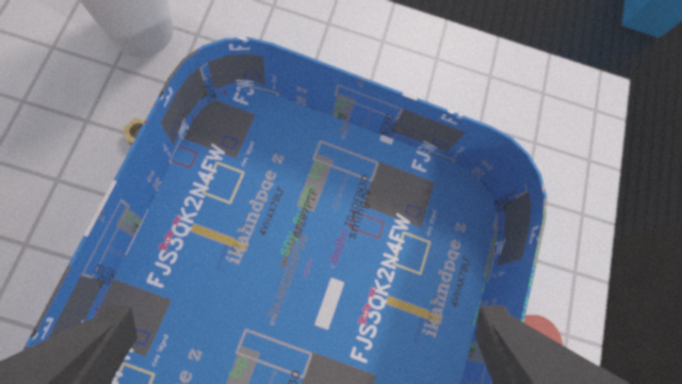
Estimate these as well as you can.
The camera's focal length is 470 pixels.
Query: Estimate the extra distance from the camera to the surface at (622,121) compared with the bin seen at (305,229). (Unit: cm)
Result: 6.6 centimeters
Query: Camera-to-nut seen at (132,129) range (cm)?
Result: 35.7 centimeters
Query: Please tell me whether the surface at (444,208) or the surface at (205,350) is farther from the camera.
Result: the surface at (444,208)
